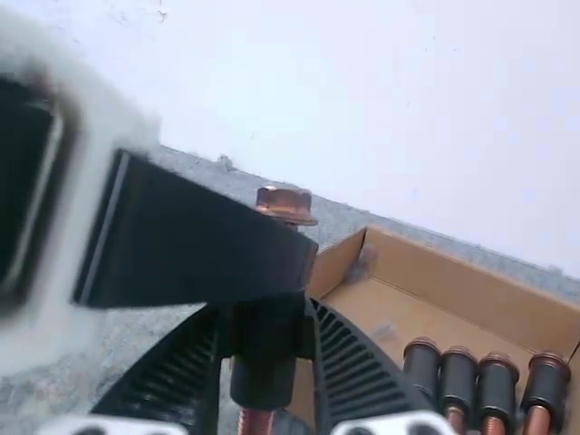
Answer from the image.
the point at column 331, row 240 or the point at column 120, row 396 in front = point at column 120, row 396
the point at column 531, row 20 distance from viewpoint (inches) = 13.1
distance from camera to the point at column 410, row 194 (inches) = 16.7
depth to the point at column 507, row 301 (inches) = 10.3
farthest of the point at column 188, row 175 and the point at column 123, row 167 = point at column 188, row 175
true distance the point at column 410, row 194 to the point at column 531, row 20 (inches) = 7.1
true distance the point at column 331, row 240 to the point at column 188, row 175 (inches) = 8.2
